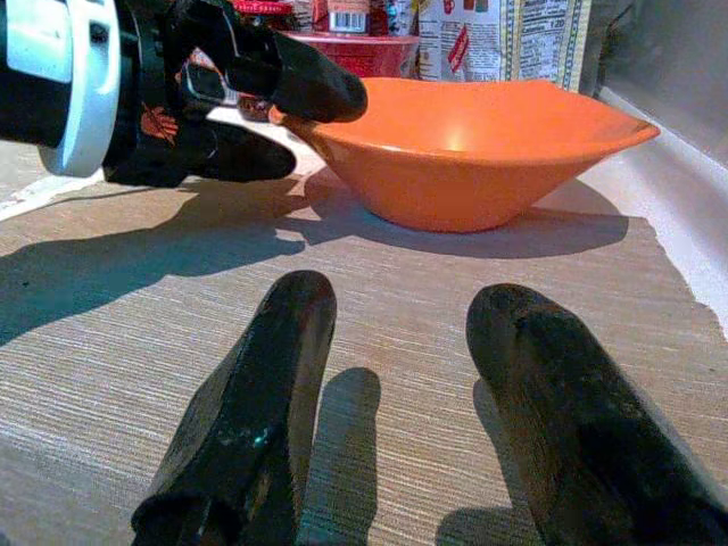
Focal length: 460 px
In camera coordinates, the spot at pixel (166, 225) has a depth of 22.8 centimeters.
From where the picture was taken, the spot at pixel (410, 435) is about 11.8 centimeters away.
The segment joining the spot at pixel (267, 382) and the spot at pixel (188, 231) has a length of 17.6 centimeters.
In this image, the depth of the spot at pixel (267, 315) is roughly 8.2 centimeters.
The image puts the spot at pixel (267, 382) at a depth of 6.6 centimeters.
